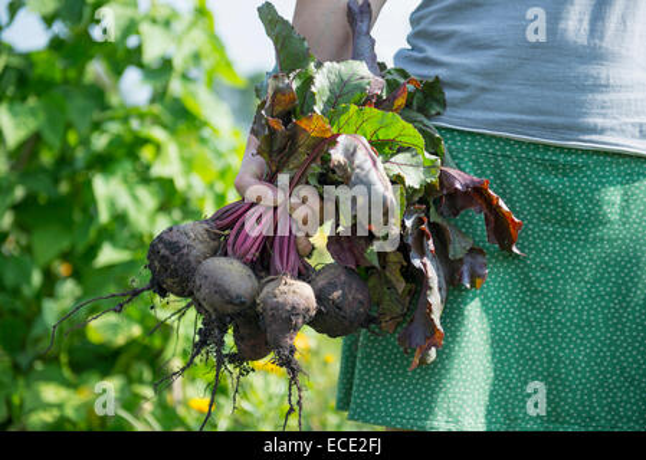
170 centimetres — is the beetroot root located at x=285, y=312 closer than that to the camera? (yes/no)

Yes

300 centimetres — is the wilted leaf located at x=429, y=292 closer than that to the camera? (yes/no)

Yes

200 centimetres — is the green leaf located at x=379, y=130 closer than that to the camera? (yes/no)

Yes

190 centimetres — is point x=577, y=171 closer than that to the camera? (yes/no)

Yes

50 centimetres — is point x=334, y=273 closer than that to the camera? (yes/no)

No

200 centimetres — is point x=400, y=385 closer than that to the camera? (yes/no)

Yes

